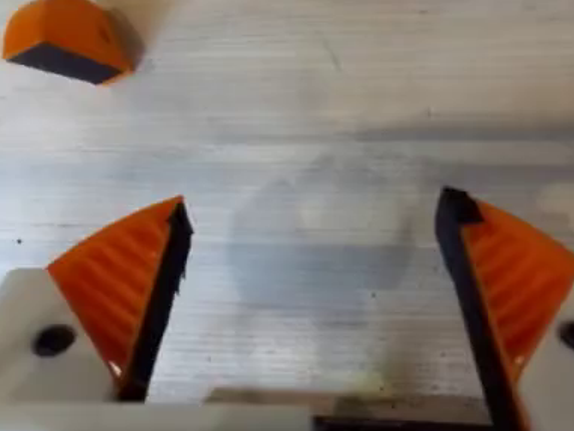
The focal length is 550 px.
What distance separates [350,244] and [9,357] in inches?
8.30

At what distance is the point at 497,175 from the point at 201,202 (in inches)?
6.46

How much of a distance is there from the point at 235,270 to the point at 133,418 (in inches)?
8.46

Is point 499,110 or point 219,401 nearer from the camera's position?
point 499,110

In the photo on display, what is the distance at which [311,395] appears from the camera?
0.318 m

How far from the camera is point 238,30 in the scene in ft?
0.993

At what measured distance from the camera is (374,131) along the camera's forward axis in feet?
0.980

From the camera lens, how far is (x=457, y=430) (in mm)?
295

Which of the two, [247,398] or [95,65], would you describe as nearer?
[95,65]

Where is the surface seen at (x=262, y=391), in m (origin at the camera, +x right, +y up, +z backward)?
(-0.014, -0.101, -0.322)

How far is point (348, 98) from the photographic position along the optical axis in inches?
11.76

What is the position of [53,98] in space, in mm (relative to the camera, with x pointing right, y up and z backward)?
(-135, 68, -320)

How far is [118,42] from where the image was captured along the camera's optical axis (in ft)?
1.011

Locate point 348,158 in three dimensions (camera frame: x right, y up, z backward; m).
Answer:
(0.034, 0.031, -0.302)

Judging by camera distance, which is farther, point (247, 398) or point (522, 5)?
point (247, 398)

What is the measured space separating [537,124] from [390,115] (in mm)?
77

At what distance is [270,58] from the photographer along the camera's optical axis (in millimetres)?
302

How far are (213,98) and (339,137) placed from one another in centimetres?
7.4

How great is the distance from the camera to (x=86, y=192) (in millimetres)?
323

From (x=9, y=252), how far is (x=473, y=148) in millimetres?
274

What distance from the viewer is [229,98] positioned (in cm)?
30.7
